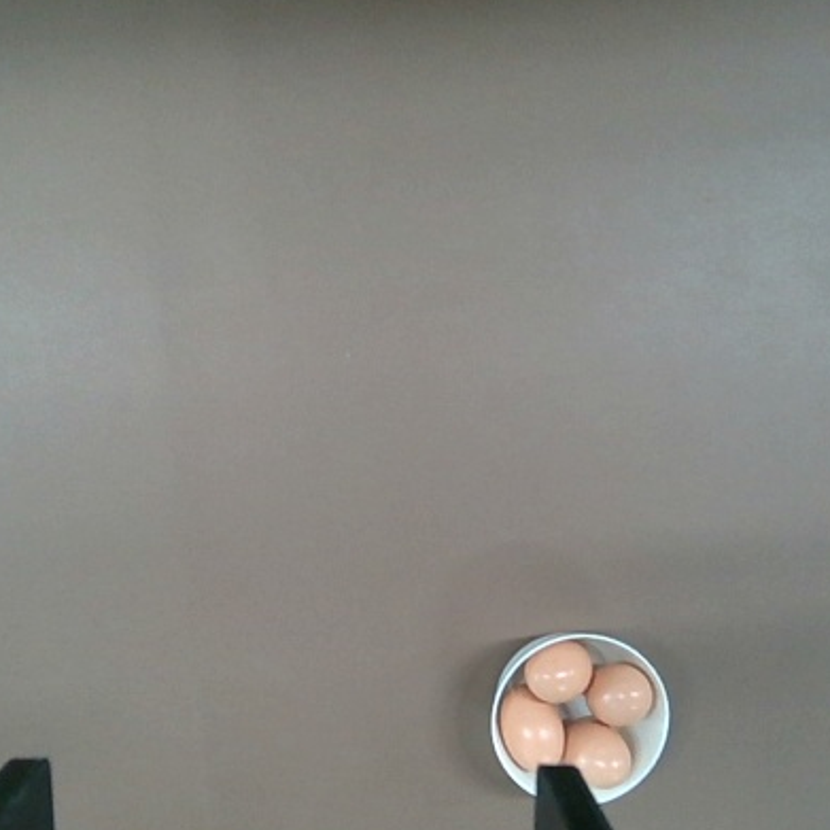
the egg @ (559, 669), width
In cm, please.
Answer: 5 cm.
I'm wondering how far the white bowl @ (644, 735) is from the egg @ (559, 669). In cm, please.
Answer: 8 cm.
